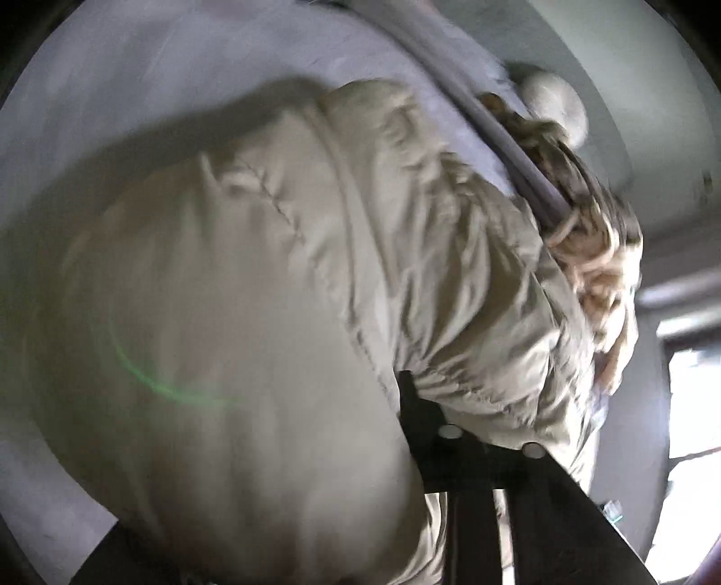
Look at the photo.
Please report the distance between the lens and pixel (227, 130). (in mm) A rough figure will do. Answer in JSON.
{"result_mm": 115}
Answer this for the image: pixel (515, 89) closer to the camera than pixel (185, 114)? Answer in JSON.
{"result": false}
Find which of pixel (216, 123) and pixel (438, 90) lies farther from the camera. Answer in JSON.
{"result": "pixel (438, 90)"}
Depth to pixel (598, 338), please. (in mm) A rough figure will do. Answer in JSON.
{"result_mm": 469}
Camera-to-pixel (489, 160) range? (in mm) A rough figure will do. Answer in JSON.
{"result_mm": 377}
